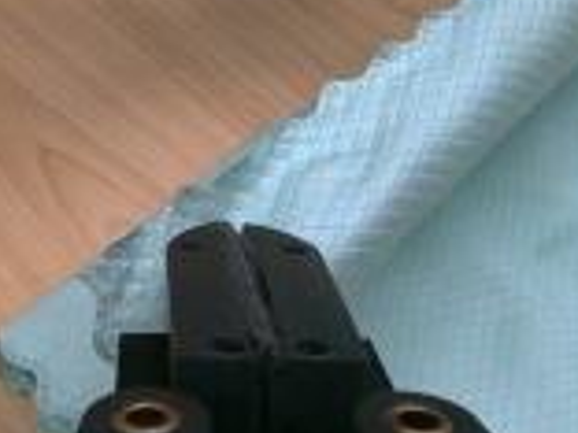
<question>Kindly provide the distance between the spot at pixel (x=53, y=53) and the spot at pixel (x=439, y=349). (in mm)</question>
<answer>138 mm.</answer>
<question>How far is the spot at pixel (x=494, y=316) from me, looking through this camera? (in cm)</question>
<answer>18.8 cm.</answer>
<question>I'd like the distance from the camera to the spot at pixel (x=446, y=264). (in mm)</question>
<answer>197 mm.</answer>
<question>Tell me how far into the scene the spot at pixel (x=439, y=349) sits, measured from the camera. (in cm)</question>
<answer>18.1 cm.</answer>
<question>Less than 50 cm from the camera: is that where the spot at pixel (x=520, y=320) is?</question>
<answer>Yep.</answer>
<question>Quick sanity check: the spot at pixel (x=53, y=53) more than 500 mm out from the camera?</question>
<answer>Nope.</answer>
